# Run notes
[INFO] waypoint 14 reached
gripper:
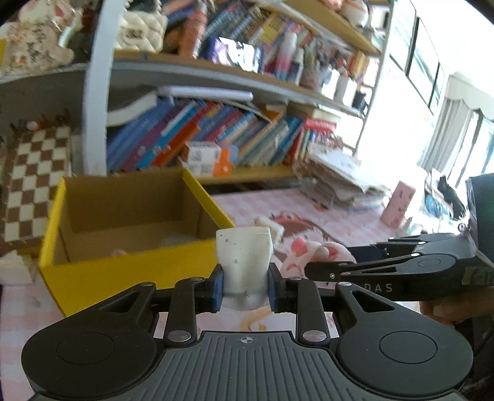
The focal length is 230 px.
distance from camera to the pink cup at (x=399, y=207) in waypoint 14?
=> 67.5cm
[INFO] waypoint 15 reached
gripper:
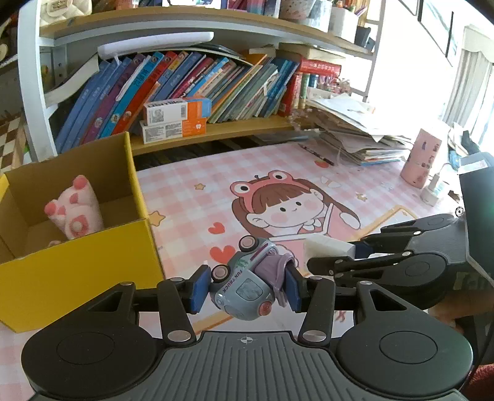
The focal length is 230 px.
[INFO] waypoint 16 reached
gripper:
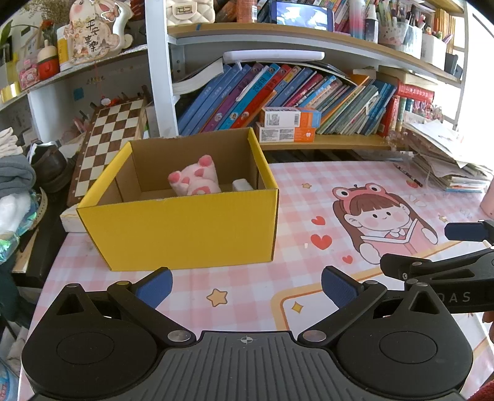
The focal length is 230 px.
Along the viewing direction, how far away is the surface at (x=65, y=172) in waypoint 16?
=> 38.2cm
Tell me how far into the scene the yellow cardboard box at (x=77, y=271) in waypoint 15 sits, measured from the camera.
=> 15.9cm
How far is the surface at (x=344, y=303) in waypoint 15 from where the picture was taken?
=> 8.8cm
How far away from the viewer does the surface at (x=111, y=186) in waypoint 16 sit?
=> 30.9cm
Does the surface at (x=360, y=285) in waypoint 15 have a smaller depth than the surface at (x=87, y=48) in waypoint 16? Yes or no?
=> Yes
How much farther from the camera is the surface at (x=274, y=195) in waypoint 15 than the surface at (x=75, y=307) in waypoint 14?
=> 22.3cm
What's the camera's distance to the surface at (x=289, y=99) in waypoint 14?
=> 83.3cm
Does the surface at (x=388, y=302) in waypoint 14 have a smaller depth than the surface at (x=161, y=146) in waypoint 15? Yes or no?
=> Yes
